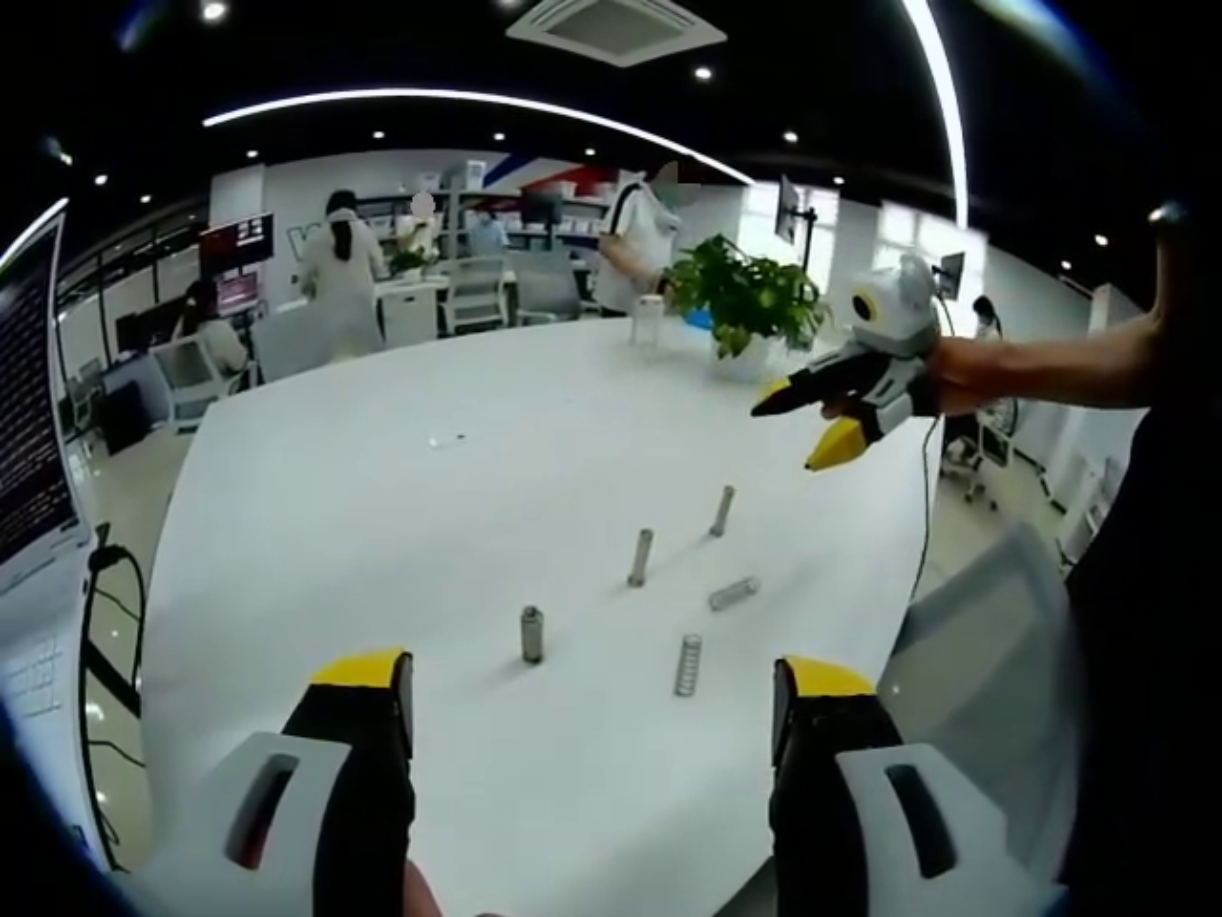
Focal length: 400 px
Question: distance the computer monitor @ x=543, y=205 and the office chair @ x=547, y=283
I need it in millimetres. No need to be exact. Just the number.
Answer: 1946

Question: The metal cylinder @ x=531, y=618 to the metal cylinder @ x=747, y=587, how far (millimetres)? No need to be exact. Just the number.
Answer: 204

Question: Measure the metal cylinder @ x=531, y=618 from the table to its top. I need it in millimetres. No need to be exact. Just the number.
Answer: 55

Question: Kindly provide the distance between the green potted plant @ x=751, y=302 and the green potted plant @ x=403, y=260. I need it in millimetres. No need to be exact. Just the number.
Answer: 3301

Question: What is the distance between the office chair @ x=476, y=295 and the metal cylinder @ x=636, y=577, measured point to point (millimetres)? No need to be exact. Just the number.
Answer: 2963

